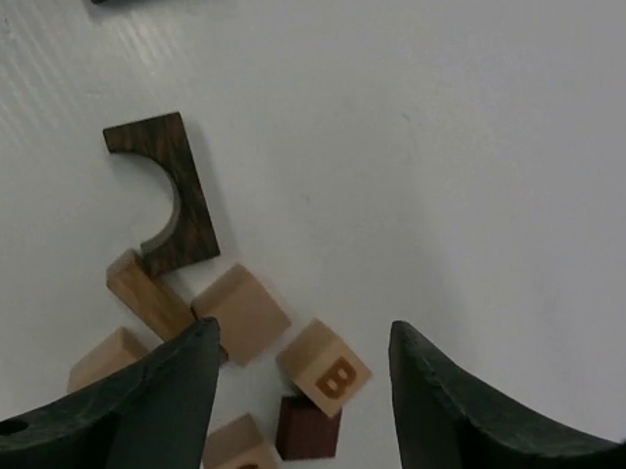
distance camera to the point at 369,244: 27.8 cm
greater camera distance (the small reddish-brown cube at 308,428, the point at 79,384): the small reddish-brown cube at 308,428
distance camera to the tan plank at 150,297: 21.7 cm
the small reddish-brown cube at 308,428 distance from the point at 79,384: 11.1 cm
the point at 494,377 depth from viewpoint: 32.1 cm
